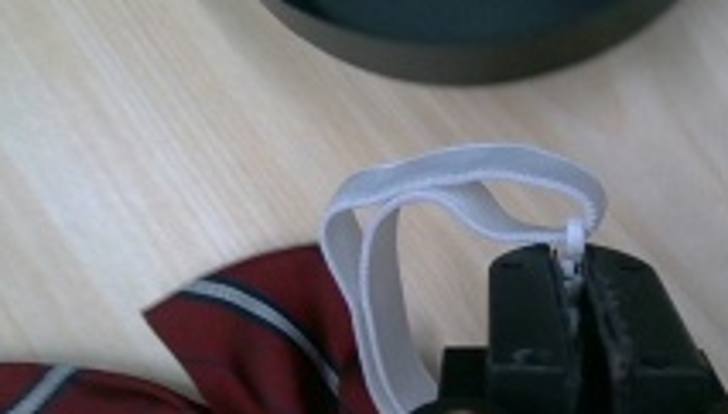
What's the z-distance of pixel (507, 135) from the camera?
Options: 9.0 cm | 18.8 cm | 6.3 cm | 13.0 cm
18.8 cm

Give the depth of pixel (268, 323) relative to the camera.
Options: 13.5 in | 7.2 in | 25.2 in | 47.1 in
7.2 in

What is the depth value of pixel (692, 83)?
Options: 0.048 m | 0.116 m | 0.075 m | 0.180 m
0.180 m

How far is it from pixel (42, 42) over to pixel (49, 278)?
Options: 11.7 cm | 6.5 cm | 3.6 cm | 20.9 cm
6.5 cm

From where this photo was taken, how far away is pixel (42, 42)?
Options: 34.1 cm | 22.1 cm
22.1 cm

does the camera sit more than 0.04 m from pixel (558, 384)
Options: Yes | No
Yes

